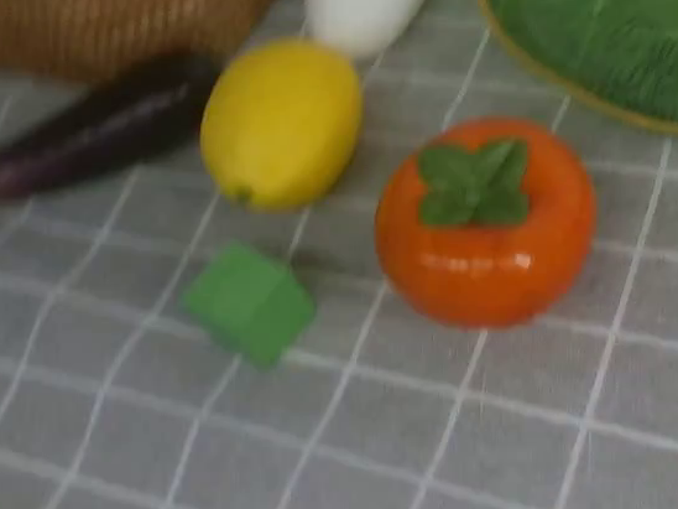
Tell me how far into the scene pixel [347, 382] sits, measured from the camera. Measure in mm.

I'd say 448 millimeters.

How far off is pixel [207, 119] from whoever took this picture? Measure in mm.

Estimated at 486 millimeters.

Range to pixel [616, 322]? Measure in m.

About 0.429 meters.

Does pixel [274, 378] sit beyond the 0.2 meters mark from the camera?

yep

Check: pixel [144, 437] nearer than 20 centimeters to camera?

nope

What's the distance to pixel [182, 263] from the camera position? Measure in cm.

50.7 centimeters.

